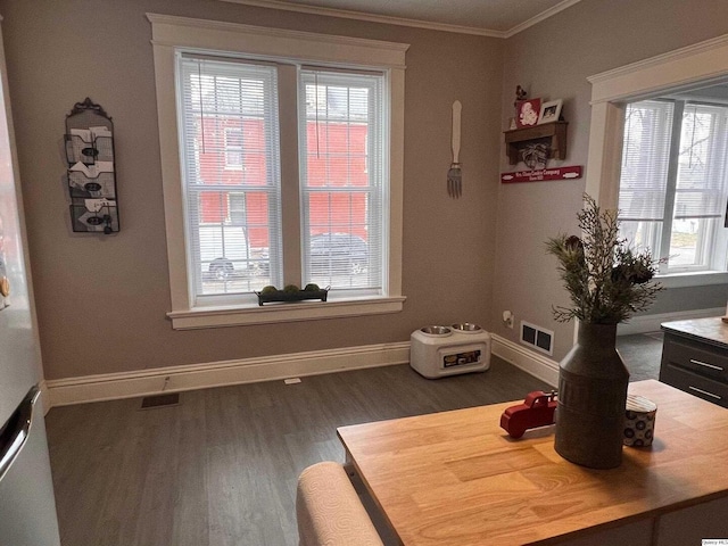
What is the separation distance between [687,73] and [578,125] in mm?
751

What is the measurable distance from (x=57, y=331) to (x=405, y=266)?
255cm

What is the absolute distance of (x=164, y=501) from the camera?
6.88ft

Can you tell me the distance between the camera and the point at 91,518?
6.48 feet

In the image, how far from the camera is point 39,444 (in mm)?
1376

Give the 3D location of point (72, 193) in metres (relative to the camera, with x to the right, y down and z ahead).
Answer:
(-1.86, -0.50, 2.90)

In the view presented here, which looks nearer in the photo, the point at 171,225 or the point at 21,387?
the point at 21,387

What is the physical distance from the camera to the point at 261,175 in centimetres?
339

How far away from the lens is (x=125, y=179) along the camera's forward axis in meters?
3.02

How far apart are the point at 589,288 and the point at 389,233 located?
2.68 meters

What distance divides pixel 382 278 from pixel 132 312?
6.23 ft

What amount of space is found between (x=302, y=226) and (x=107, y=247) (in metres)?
1.34

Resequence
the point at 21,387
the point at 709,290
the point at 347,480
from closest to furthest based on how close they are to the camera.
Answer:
the point at 347,480
the point at 21,387
the point at 709,290

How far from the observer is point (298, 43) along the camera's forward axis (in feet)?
10.6

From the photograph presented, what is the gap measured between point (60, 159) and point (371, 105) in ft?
7.20

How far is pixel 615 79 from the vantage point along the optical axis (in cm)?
281

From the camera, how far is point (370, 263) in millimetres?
3803

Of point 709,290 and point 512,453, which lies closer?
point 512,453

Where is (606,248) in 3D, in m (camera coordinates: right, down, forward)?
(0.54, -0.05, 1.00)

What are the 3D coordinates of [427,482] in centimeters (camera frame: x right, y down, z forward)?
(14, 47, 102)

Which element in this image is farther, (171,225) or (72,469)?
(171,225)

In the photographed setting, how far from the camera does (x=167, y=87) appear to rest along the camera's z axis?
301cm

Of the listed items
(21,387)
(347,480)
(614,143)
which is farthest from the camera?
(614,143)
